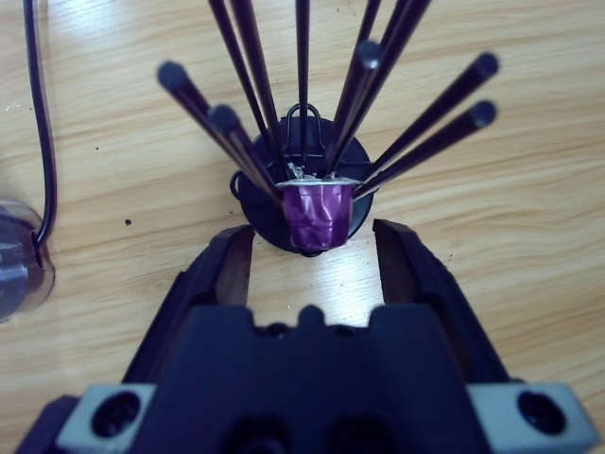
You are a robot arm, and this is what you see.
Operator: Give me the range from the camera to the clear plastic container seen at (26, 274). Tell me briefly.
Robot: 0.202 meters.
